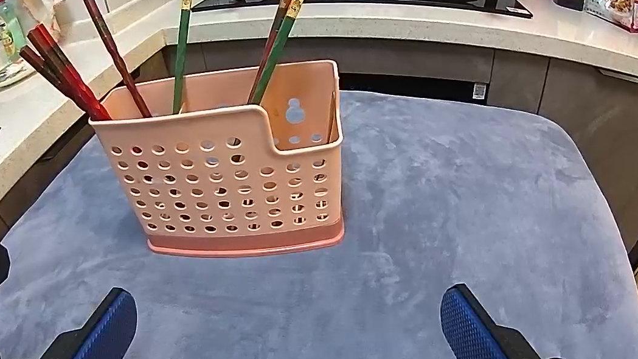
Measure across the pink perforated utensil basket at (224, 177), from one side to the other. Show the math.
Real span: about 16.0 cm
Edge pixels: (211, 72), (231, 256)
Span in the image = sqrt((231 - 211)^2 + (256 - 72)^2) = 185 px
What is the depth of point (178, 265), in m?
0.33
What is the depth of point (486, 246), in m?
0.30
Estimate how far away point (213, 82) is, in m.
0.29
